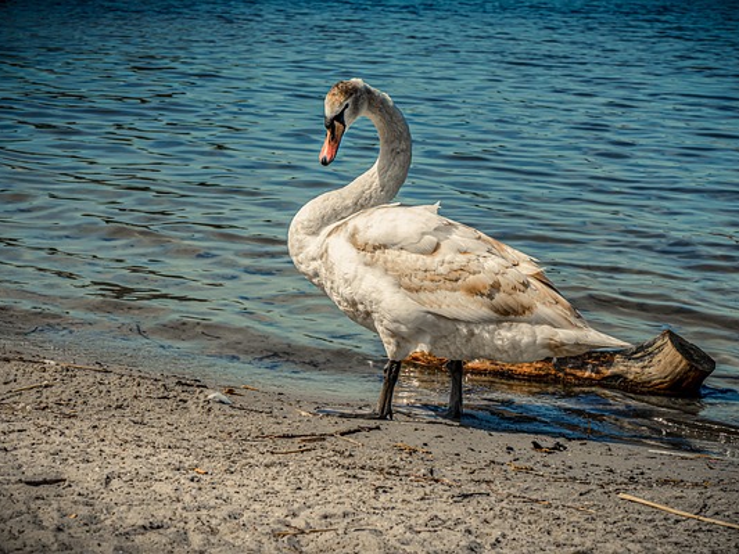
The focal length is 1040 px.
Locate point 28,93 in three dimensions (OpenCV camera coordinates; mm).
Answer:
(-6020, -3244, 18536)

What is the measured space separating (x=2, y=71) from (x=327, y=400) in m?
16.5

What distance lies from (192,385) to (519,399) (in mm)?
2241

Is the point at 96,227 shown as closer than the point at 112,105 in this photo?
Yes

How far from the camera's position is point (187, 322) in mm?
8262

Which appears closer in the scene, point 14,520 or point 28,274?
point 14,520

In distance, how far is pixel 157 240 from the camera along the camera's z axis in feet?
34.1

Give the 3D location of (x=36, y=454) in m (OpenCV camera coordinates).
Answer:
(-1.42, 0.76, 4.47)

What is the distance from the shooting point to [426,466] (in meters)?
5.08

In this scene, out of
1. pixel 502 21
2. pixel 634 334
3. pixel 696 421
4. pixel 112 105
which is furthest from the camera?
pixel 502 21

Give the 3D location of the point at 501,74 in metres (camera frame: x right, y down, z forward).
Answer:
(2.91, -4.49, 22.95)

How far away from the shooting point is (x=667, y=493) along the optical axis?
4.90 m

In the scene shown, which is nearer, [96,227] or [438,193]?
[96,227]

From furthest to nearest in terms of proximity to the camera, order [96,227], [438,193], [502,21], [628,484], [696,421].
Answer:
[502,21], [438,193], [96,227], [696,421], [628,484]

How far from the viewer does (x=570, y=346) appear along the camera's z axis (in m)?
5.95

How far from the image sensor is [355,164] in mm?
14376

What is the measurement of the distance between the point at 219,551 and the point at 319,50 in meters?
22.9

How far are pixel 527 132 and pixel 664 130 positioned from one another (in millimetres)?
2460

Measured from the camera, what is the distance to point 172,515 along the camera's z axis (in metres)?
4.01

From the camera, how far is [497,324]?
6035mm

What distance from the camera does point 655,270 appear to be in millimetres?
10148

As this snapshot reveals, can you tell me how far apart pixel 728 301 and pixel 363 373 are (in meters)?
3.78

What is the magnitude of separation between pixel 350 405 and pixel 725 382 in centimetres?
293
